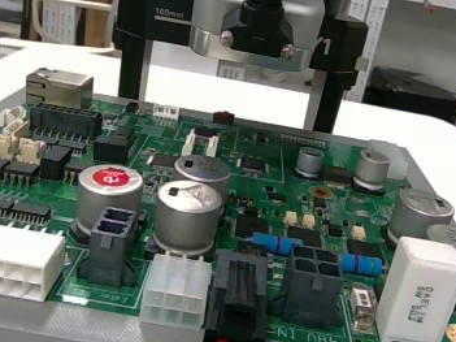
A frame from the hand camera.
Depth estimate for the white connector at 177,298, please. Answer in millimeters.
113

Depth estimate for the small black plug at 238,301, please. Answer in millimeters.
114

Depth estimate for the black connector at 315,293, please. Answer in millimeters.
119

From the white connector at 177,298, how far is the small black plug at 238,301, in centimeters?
1.4

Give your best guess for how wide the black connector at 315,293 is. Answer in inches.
0.5

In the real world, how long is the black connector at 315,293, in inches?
0.8

